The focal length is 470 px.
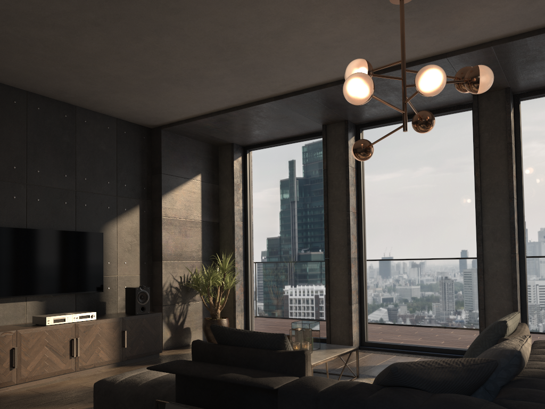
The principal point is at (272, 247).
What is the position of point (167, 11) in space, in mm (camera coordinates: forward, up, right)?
(3564, 1790, -793)

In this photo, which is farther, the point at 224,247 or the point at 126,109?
the point at 224,247

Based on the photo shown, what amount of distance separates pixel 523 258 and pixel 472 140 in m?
1.49

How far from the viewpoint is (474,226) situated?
218 inches

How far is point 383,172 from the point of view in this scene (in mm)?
6177

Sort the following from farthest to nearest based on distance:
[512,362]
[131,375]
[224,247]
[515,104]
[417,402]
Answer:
[224,247]
[515,104]
[131,375]
[512,362]
[417,402]

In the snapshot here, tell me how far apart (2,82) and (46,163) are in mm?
902

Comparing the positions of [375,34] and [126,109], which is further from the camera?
[126,109]

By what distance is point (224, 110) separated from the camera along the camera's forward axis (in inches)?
229

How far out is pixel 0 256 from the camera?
4.73 metres

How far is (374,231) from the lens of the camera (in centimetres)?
623

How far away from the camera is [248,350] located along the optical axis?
8.21ft

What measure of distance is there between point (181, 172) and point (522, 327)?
492cm

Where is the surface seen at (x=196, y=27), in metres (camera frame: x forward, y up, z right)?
(3.81, 1.78, -0.61)

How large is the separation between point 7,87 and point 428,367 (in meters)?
5.02

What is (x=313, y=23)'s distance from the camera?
3771 millimetres

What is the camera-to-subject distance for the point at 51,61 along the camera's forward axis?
4392 mm

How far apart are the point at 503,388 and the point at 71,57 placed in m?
4.33

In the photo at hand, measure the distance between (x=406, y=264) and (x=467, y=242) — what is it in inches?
30.3

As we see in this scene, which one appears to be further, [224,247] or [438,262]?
[224,247]

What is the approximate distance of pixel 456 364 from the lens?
2058 millimetres

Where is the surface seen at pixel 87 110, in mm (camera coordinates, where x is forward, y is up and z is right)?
(5705, 1663, -2251)

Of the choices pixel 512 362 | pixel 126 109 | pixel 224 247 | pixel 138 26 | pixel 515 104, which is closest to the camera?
pixel 512 362
